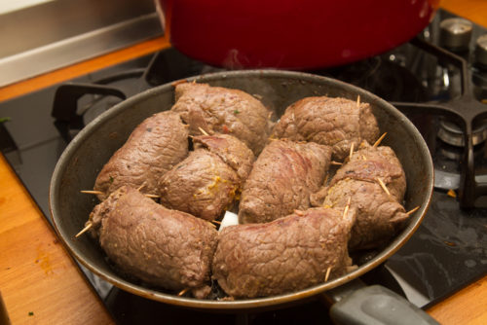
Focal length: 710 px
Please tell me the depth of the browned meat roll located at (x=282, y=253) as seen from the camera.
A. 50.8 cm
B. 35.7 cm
A
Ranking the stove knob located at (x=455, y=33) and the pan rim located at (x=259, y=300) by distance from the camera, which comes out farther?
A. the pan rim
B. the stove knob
B
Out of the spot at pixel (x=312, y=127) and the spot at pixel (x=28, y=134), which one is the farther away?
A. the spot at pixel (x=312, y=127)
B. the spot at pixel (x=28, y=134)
B
